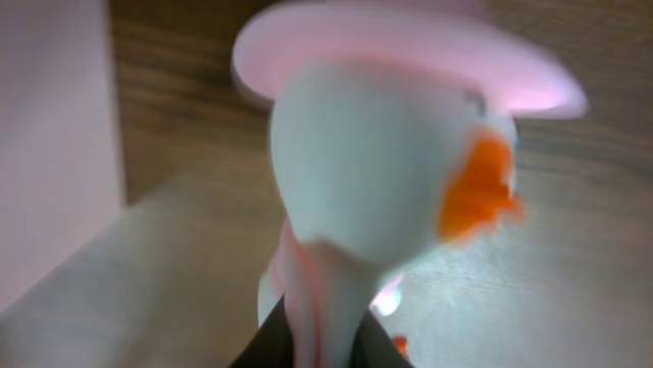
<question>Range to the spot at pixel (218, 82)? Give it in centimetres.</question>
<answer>~15.8cm</answer>
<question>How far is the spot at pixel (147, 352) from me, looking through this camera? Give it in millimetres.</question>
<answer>~248mm</answer>
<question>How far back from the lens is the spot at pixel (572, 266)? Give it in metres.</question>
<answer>~0.188m</answer>
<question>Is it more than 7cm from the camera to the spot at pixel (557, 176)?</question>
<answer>yes</answer>
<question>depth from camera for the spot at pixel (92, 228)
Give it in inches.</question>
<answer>~7.8in</answer>
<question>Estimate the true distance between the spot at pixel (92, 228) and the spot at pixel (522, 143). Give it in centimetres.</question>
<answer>~24.4cm</answer>
